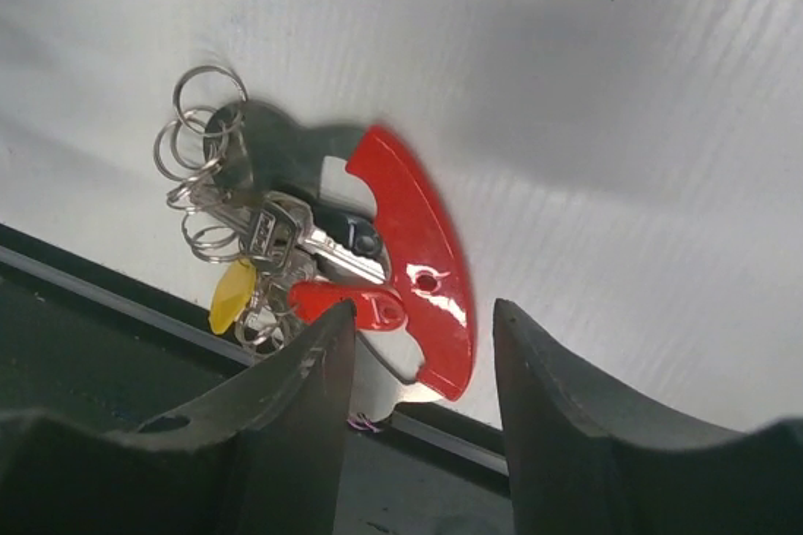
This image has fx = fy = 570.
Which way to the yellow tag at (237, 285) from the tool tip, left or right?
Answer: left
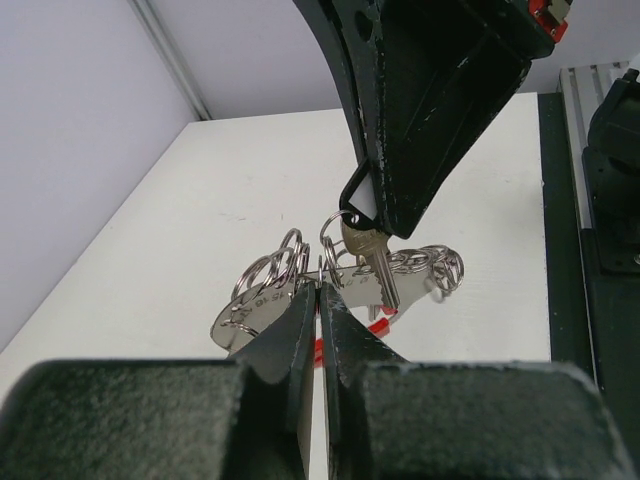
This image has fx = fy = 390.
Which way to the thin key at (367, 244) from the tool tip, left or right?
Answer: right
